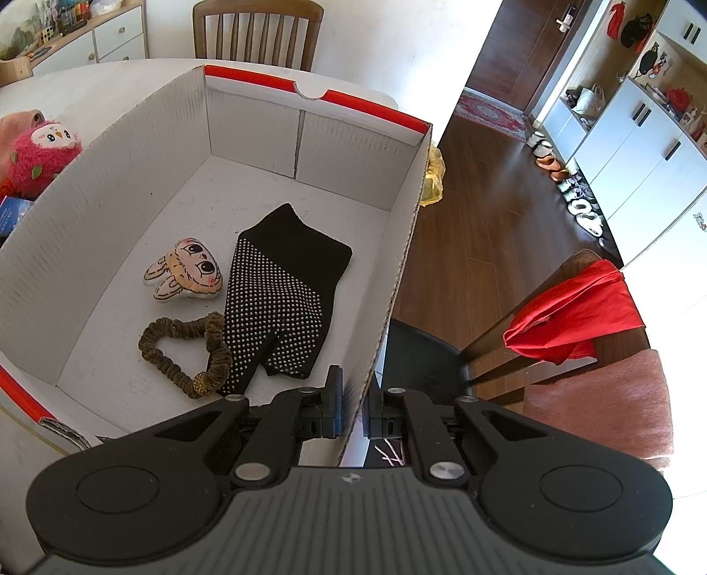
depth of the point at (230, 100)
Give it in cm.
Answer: 23.5
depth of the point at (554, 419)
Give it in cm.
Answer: 33.2
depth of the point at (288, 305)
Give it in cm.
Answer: 22.7
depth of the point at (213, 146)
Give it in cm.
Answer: 28.4
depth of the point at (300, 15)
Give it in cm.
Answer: 72.7
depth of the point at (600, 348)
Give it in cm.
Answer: 31.9
